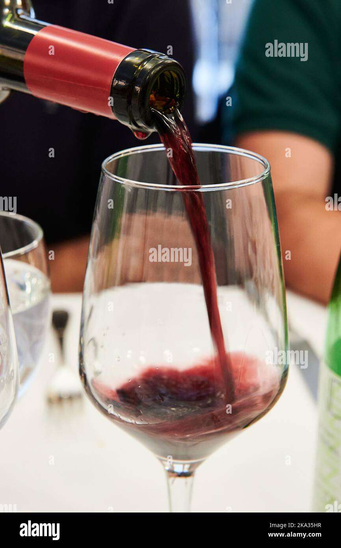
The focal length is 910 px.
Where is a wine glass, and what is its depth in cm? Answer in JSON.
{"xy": [172, 311], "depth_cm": 42.4}
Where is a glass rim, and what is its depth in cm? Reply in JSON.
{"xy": [189, 187], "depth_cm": 38.9}
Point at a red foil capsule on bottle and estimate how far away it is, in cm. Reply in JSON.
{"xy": [73, 69], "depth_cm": 39.3}
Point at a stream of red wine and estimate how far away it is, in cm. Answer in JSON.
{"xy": [198, 226], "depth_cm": 40.2}
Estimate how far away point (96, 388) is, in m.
0.432
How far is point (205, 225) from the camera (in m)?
0.403
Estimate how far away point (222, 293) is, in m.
0.421
